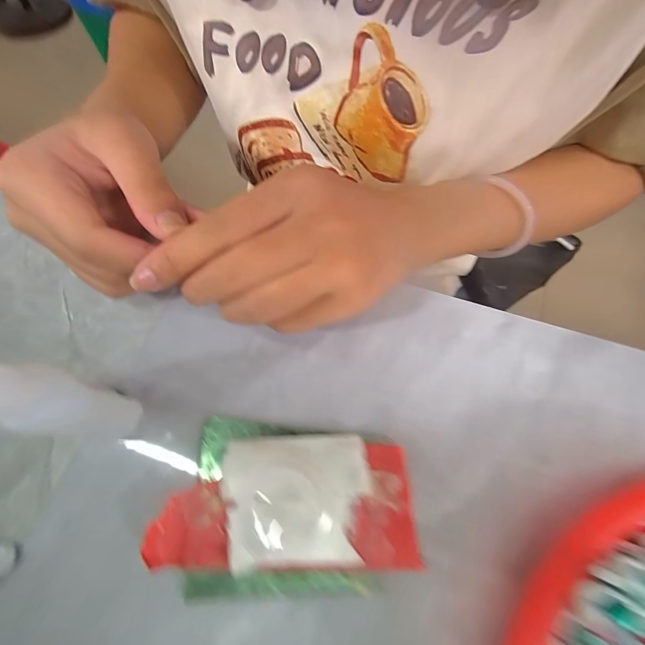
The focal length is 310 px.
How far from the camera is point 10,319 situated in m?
0.17

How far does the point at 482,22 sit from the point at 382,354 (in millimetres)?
162

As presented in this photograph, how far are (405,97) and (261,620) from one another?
0.829ft

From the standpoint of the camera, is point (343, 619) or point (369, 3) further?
point (369, 3)

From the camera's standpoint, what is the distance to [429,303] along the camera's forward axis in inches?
6.85

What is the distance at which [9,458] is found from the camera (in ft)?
0.47

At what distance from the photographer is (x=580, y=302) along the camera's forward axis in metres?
1.71

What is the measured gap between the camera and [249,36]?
18.3 centimetres

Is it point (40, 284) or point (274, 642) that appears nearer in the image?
point (274, 642)

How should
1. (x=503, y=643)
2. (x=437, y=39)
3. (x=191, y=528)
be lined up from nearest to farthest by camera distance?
(x=503, y=643) → (x=191, y=528) → (x=437, y=39)

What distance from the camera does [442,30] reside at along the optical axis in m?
0.15

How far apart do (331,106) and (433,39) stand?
0.205 ft

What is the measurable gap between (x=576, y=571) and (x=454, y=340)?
0.10 metres

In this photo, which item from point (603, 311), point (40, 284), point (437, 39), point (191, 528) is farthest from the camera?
point (603, 311)

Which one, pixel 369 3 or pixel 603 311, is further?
pixel 603 311

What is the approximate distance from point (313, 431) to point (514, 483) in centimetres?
9.0

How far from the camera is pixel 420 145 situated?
18.2cm

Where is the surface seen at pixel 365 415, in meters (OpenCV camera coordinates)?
(0.021, 0.045, 0.151)

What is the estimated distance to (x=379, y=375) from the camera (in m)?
0.16

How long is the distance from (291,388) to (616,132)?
0.25 m

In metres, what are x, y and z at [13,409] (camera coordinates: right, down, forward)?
(-0.097, 0.027, 0.098)

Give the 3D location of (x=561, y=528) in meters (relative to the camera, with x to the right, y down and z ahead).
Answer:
(0.089, 0.076, 0.116)

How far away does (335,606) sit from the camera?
0.12 metres
